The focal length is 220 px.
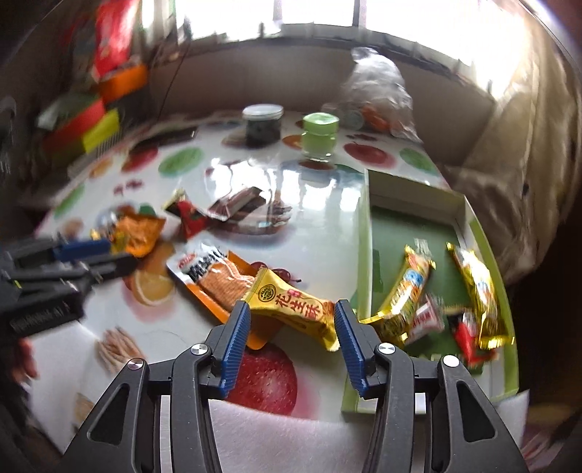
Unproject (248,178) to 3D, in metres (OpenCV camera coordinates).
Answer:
(-0.056, -0.093, 0.289)

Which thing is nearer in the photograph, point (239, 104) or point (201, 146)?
point (201, 146)

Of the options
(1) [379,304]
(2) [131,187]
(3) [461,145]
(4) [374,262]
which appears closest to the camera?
(1) [379,304]

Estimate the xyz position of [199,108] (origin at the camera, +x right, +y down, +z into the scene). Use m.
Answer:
(-0.281, -0.428, 0.554)

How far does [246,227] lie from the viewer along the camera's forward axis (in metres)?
0.228

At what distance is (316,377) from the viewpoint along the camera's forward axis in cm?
13.6

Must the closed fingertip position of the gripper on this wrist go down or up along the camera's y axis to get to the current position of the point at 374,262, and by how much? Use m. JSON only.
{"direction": "up", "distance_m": 0.023}

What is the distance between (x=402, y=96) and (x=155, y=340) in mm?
540

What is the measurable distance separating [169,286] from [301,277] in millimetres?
119

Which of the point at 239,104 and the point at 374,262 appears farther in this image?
the point at 239,104

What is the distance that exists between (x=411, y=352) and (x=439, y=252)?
4.80 inches

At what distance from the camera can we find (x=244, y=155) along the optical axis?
0.336 meters

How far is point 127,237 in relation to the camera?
191mm

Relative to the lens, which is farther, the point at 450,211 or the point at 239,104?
the point at 239,104

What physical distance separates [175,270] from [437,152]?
72.4 cm

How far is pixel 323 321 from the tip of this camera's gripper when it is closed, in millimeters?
30

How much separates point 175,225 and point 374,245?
215 millimetres

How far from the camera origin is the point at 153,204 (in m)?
0.255

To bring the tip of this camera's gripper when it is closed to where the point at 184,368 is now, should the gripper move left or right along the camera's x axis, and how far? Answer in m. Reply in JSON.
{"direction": "left", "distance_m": 0.038}

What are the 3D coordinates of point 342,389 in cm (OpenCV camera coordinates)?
(3.6, 9.8, 13.0)

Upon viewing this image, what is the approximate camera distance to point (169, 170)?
311 mm

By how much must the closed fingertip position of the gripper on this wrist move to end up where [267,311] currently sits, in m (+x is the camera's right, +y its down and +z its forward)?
(-0.017, 0.009, 0.025)

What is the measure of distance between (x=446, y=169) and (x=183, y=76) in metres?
0.847

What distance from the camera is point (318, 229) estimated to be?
0.229 m

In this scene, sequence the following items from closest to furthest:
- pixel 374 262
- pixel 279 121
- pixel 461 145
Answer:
pixel 374 262 → pixel 279 121 → pixel 461 145

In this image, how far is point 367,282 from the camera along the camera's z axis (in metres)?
0.146

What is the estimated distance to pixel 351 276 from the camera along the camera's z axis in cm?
19.2
